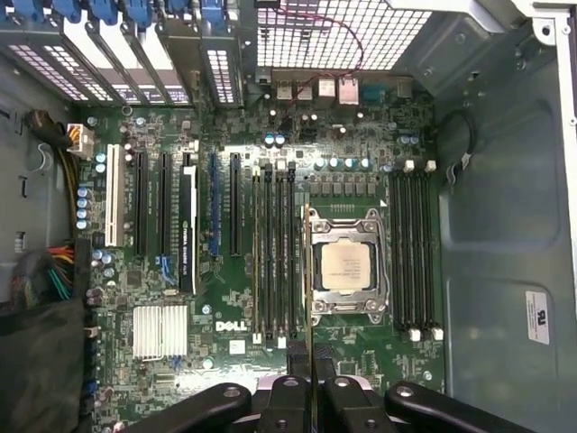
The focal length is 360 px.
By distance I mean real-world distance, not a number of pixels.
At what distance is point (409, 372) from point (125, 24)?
34.2 centimetres

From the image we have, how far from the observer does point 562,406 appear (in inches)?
7.60

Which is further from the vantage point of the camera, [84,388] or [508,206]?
[84,388]

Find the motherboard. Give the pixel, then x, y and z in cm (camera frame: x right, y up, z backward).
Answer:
(226, 299), at (-5.4, -6.8, -31.0)

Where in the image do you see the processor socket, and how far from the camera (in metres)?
[347,265], 0.313 metres

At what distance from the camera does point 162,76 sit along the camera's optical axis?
0.868 ft

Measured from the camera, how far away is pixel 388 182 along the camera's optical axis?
32.9 cm

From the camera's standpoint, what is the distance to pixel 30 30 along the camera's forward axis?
206 mm

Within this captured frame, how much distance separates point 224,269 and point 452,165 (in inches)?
8.61

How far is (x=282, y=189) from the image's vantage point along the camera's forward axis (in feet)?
1.045

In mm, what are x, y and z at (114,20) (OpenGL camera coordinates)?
(-101, 116, -205)

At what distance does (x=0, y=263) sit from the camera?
22.5 cm

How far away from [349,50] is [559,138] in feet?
0.497

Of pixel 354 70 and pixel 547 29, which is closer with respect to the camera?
pixel 547 29

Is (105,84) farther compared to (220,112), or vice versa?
(220,112)

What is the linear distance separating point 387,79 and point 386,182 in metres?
0.090

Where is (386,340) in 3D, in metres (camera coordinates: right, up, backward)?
(0.088, -0.107, -0.318)

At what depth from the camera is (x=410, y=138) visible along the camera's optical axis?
0.328m

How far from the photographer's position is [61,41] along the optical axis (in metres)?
0.217
